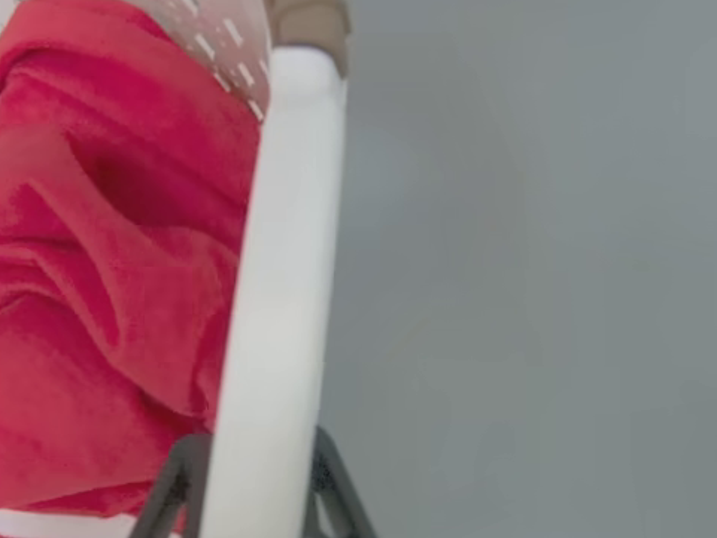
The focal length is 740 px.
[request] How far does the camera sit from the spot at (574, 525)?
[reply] Somewhere near 0.36m.
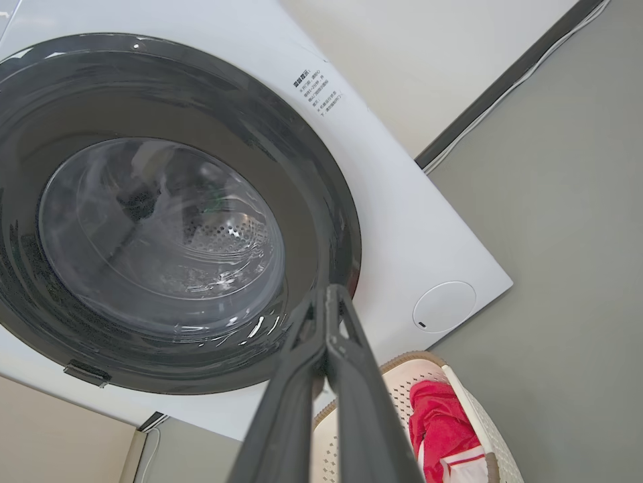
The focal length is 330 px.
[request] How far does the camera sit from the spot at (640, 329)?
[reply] Somewhere near 0.39m.
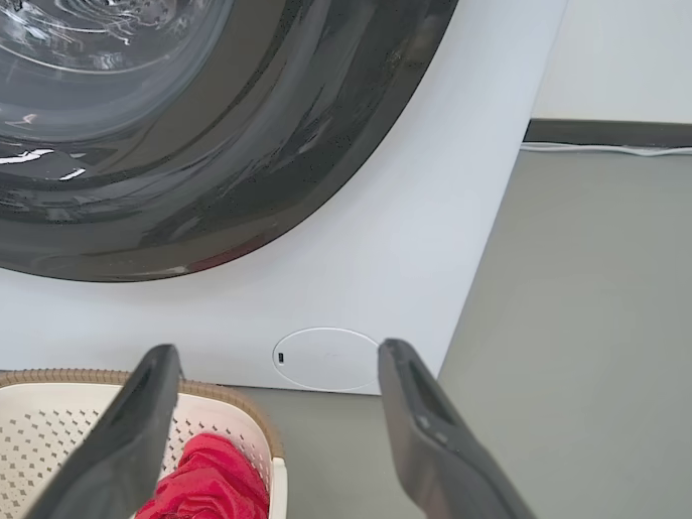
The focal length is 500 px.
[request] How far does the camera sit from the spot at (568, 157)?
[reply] Somewhere near 0.83m.
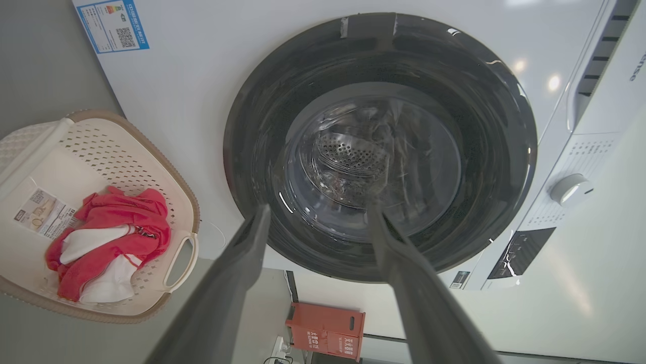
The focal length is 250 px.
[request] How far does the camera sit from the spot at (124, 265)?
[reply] Somewhere near 0.38m.
